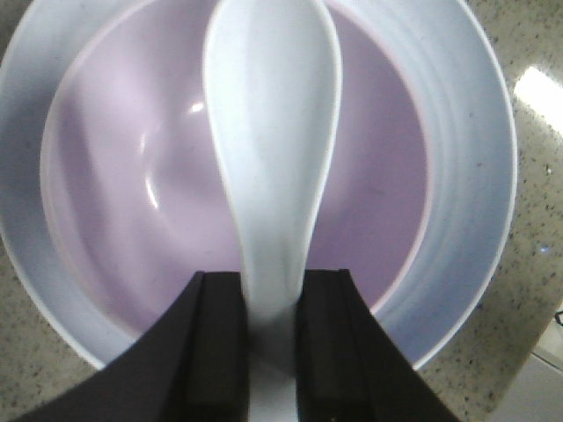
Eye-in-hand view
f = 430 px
Query: what depth is the spot at (409, 347) at
A: 18.5 centimetres B: 9.5 centimetres
Result: A: 18.5 centimetres
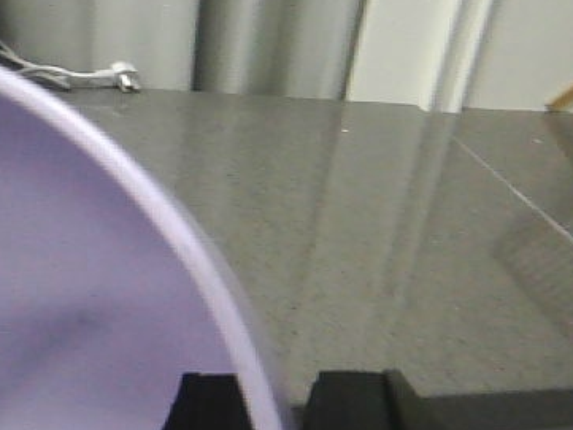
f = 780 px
Query: what depth is the spot at (565, 338) at
A: 68.2 centimetres B: 95.7 centimetres
Result: A: 68.2 centimetres
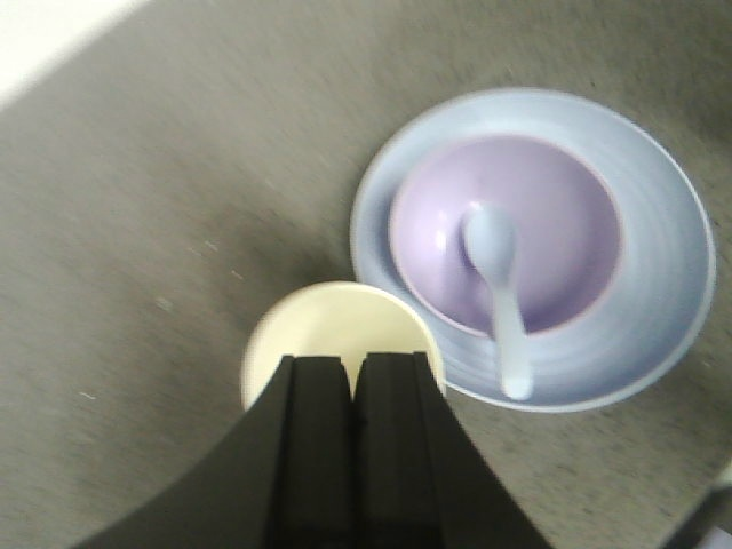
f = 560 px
Query: what depth is the spot at (478, 510) at
A: 43.4 centimetres B: 23.7 centimetres C: 7.1 centimetres D: 13.0 centimetres
Result: C: 7.1 centimetres
